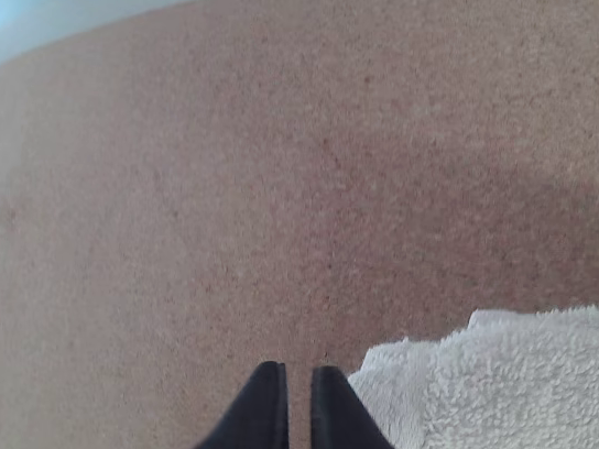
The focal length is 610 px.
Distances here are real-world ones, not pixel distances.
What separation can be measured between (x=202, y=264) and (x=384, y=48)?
4.31 inches

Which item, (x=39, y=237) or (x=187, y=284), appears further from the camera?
(x=39, y=237)

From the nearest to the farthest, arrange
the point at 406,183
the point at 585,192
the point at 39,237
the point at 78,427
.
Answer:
the point at 585,192 < the point at 406,183 < the point at 78,427 < the point at 39,237

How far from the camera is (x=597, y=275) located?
157 millimetres

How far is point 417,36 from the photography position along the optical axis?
8.18 inches

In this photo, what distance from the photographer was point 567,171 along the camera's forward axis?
6.64 inches

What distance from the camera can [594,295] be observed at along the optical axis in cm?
15.7

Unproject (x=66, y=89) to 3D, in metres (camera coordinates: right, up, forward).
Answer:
(-0.140, 0.082, 0.331)

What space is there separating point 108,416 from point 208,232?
97mm

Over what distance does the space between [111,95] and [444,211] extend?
0.639ft

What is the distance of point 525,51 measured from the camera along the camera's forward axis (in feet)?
0.603

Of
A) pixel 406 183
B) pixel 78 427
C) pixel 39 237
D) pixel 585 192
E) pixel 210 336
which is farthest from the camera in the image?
pixel 39 237

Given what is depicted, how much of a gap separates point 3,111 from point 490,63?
1.097 feet

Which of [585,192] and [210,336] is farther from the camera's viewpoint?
[210,336]

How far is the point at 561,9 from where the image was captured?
179 mm

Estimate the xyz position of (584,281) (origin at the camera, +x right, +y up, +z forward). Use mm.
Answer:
(83, -16, 159)

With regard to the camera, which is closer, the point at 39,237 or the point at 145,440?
the point at 145,440

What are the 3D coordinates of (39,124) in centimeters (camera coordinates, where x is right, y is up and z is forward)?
(-16.2, 6.3, 33.9)

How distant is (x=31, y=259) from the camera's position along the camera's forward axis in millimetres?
309

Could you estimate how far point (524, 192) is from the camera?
0.175 m

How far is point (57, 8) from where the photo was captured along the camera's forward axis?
0.375 m

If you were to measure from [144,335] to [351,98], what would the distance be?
5.09 inches
